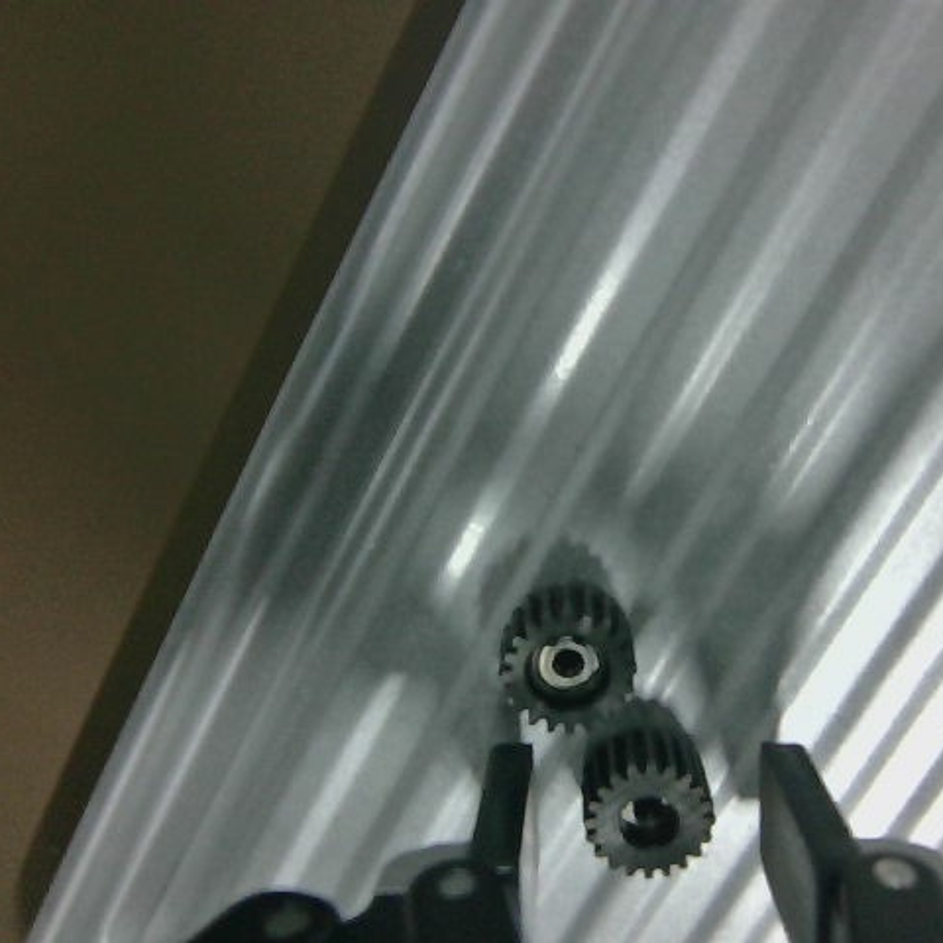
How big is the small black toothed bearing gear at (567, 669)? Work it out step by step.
True size ≈ 2.2 cm
Endpoints: (556, 585), (575, 726)
Size in pixels = sqrt((575 - 556)^2 + (726 - 585)^2) = 142 px
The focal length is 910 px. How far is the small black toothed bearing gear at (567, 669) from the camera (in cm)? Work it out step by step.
Depth = focal length * true size / size in pixels = 910 * 2.2 / 142 = 14.1 cm
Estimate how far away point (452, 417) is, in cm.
14.4
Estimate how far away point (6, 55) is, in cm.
13.4
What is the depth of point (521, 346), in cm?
14.2
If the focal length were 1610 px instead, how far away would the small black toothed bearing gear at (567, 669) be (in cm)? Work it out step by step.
Depth = focal length * true size / size in pixels = 1610 * 2.2 / 142 = 24.9 cm
